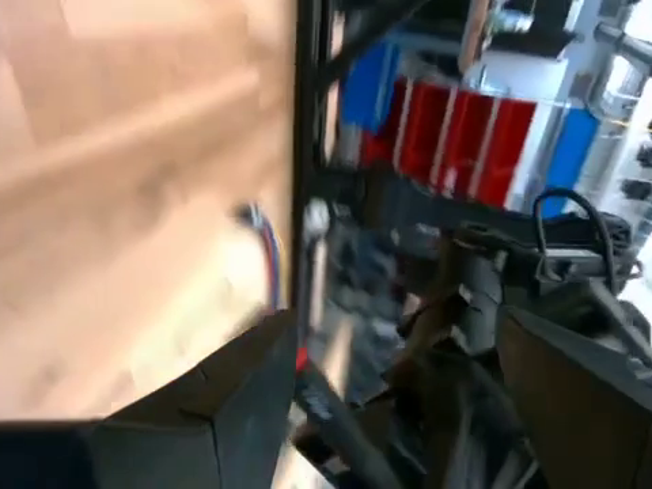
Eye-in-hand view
Measure how far the spot at pixel (370, 156) and the spot at pixel (645, 46) are from each other. I need it in centimeters. Use a full sentence.
The spot at pixel (370, 156) and the spot at pixel (645, 46) sit about 245 cm from each other.

Tell me the distance from the camera to the spot at pixel (645, 46). I need it in centimeters. Use a full sentence.
The picture puts the spot at pixel (645, 46) at a depth of 344 cm.

Please give distance of the spot at pixel (14, 146) from the spot at pixel (122, 342). I need it in centimeters. Use a full sentence.
The straight-line distance between the spot at pixel (14, 146) and the spot at pixel (122, 342) is 16 cm.

